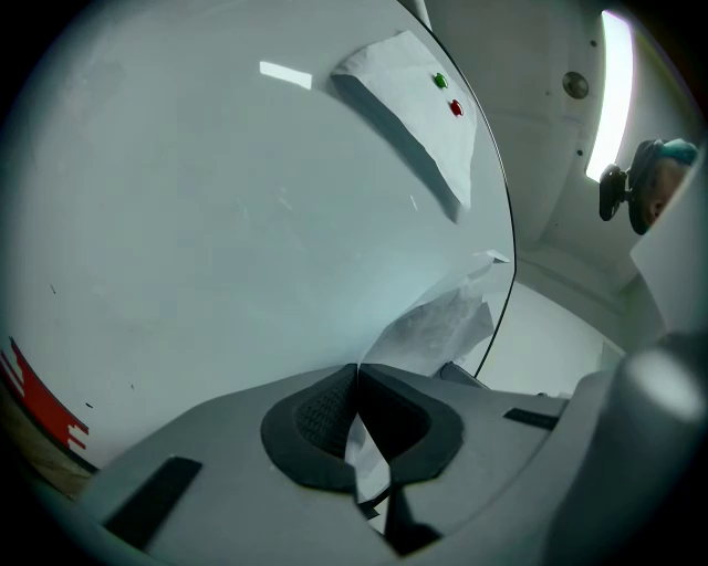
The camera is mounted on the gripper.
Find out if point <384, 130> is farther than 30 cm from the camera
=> no
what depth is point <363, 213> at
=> That's 11.2 cm.
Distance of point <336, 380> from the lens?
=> Roughly 8.3 cm.
